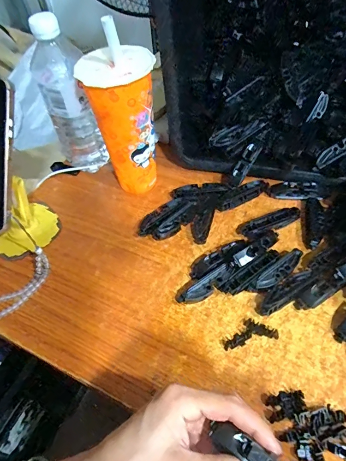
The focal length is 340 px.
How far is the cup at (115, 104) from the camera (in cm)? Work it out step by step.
Edges: (106, 15), (140, 193)
True span ~ 23.4 cm
Apparent span = sqrt((140 - 106)**2 + (193 - 15)**2) = 181 px
Distance = focal length * true span / apparent span = 340 * 23.4 / 181 = 44.0 cm
